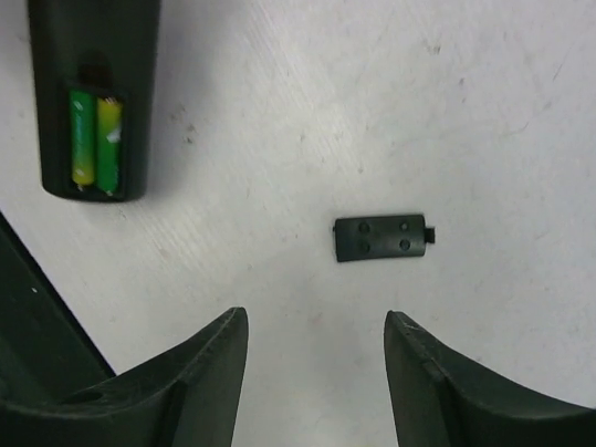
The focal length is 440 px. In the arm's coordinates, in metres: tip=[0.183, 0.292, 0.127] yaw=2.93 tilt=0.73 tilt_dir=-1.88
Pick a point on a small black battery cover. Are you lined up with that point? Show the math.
Small black battery cover: pixel (380, 237)
Spot straight below the gripper: (300, 267)
Error right in the image ≈ 0.049 m
Error up in the image ≈ 0.019 m
Image right, in the arm's axes = (cos(yaw), sin(yaw)) = (cos(2.93), sin(2.93)) = (-0.978, 0.210)
Image up, in the arm's axes = (-sin(yaw), cos(yaw)) = (-0.210, -0.978)
Move = error right × image right + error up × image up = 0.049 × (-0.978, 0.210) + 0.019 × (-0.210, -0.978) = (-0.052, -0.008) m
Goal = tip + move = (0.183, 0.292) + (-0.052, -0.008) = (0.131, 0.284) m
Distance to move = √((-0.052)² + (-0.008)²) = 0.053 m
Lined up (within 0.02 m)? 0.053 ≥ 0.02, so no
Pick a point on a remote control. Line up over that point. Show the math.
Remote control: pixel (93, 56)
Spot straight below the gripper: (300, 267)
Error right in the image ≈ -0.088 m
Error up in the image ≈ 0.099 m
Image right, in the arm's axes = (cos(yaw), sin(yaw)) = (cos(2.93), sin(2.93)) = (-0.978, 0.210)
Image up, in the arm's axes = (-sin(yaw), cos(yaw)) = (-0.210, -0.978)
Move = error right × image right + error up × image up = -0.088 × (-0.978, 0.210) + 0.099 × (-0.210, -0.978) = (0.065, -0.115) m
Goal = tip + move = (0.183, 0.292) + (0.065, -0.115) = (0.248, 0.177) m
Distance to move = √(0.065² + (-0.115)²) = 0.132 m
Lined up before moving (within 0.02 m)? 0.132 ≥ 0.02, so no
